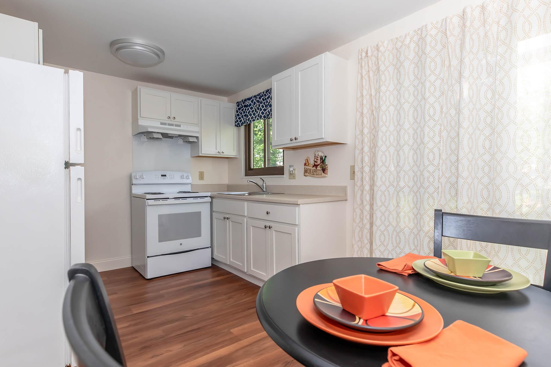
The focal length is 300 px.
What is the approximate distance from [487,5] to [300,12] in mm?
1199

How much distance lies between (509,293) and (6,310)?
6.61 feet

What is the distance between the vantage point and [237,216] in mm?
3215

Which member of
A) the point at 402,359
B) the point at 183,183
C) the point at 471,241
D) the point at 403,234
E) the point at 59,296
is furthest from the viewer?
the point at 183,183

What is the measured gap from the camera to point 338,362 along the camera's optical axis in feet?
1.64

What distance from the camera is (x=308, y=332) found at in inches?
23.4

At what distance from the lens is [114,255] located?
11.7ft

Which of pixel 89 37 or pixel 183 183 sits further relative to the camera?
pixel 183 183

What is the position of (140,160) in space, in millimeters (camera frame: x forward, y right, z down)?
(3785, -1697, -284)

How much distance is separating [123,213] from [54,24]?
2.05m

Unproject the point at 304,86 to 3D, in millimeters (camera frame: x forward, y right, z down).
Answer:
(2813, 265, -887)

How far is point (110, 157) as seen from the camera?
3.55m

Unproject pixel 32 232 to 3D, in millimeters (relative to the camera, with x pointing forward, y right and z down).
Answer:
(1474, -1207, 246)

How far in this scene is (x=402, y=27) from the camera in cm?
243

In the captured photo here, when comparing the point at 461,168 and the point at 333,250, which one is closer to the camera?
the point at 461,168

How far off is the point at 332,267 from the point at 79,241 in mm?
1386

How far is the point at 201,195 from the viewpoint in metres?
3.57

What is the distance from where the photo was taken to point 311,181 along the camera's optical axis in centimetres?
319

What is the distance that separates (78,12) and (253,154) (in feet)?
7.86

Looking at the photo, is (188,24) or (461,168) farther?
(188,24)

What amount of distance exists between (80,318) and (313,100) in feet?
8.61

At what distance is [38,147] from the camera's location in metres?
1.51

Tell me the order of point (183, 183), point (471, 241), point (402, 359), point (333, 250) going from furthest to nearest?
point (183, 183), point (333, 250), point (471, 241), point (402, 359)
